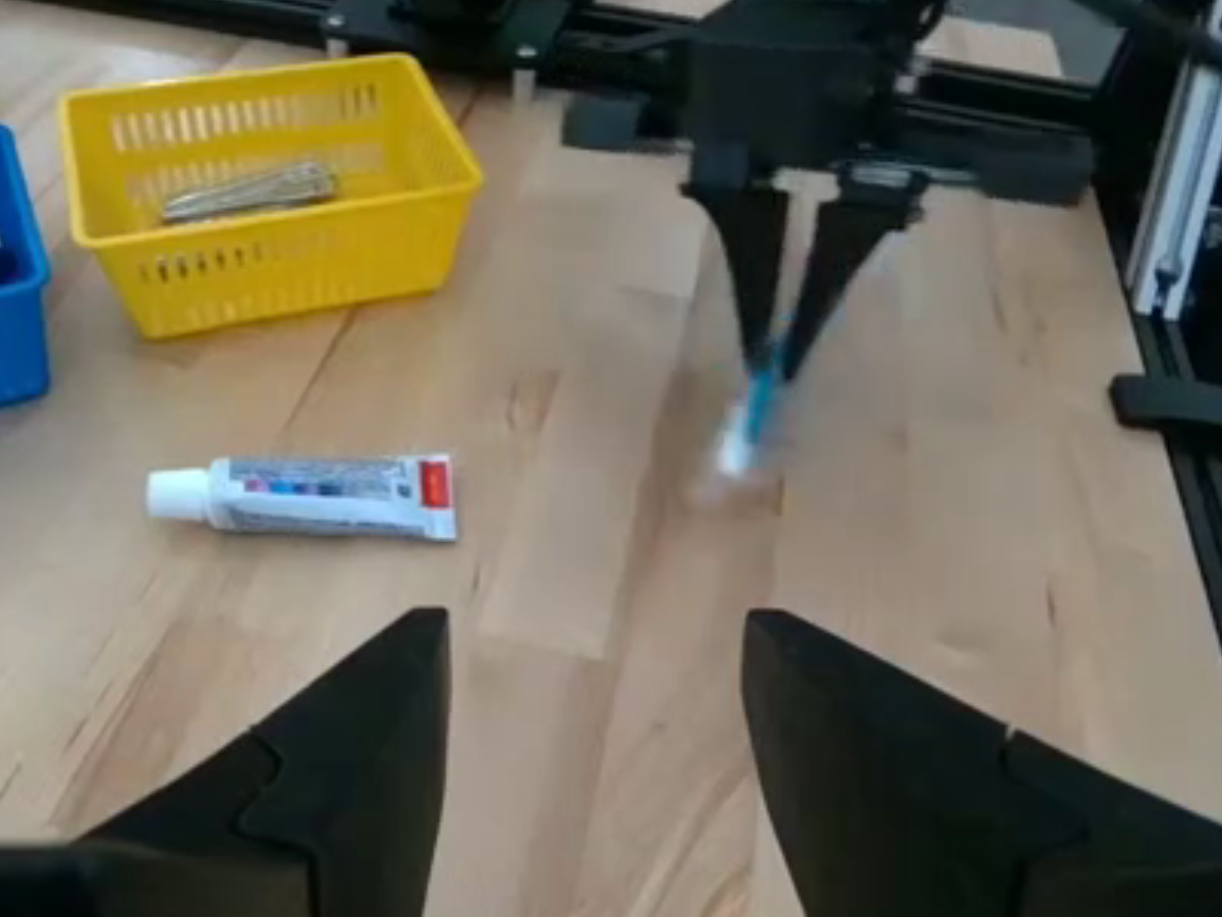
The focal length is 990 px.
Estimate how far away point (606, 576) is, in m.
0.332
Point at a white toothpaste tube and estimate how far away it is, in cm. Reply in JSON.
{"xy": [352, 496], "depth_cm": 33.0}
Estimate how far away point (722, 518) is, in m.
0.351
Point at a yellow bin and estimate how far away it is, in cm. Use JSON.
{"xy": [160, 139], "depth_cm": 42.8}
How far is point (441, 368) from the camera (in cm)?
39.4
